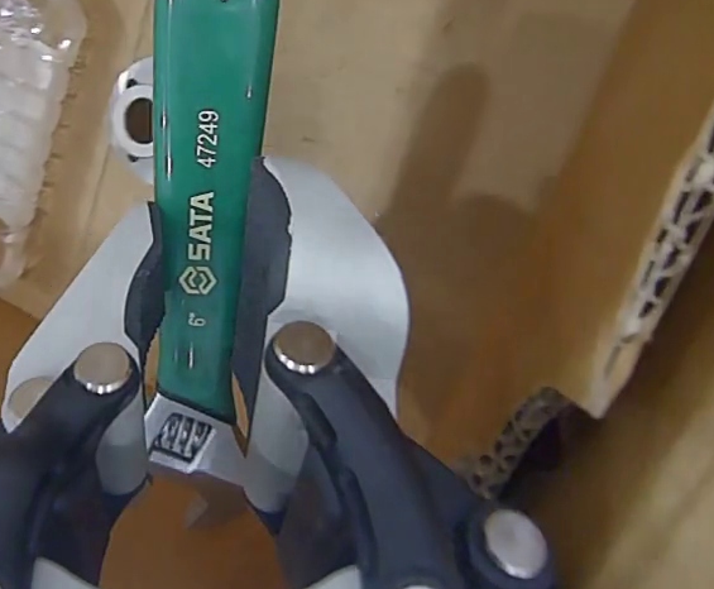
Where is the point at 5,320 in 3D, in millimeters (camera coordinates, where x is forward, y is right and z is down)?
(270, -171, 15)

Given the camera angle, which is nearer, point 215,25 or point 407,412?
point 215,25

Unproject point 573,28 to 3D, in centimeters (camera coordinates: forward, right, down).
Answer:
(19.6, 6.7, -8.2)

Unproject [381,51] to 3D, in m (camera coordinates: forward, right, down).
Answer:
(0.211, 0.008, -0.085)

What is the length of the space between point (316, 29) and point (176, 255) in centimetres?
12.9

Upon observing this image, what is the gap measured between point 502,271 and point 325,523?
152 millimetres

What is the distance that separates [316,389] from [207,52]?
0.064m

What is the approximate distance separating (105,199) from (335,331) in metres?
0.201

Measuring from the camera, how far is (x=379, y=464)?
77 mm

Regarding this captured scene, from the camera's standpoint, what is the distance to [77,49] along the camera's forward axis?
23.8 cm

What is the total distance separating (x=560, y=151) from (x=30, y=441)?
0.598 feet

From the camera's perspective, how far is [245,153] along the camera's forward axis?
0.116 m

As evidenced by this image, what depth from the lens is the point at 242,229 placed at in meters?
0.123

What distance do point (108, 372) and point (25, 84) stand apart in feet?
0.658

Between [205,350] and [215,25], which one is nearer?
[215,25]

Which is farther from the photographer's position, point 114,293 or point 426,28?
point 426,28

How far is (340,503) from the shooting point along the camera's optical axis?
0.255 feet

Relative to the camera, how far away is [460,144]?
0.213 meters

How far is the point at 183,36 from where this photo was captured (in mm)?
102

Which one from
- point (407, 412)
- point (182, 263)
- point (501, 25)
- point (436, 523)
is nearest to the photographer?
point (436, 523)

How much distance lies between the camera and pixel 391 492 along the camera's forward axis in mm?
75

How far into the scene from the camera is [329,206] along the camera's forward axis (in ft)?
0.345

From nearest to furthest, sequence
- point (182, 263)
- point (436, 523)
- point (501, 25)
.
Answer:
point (436, 523)
point (182, 263)
point (501, 25)
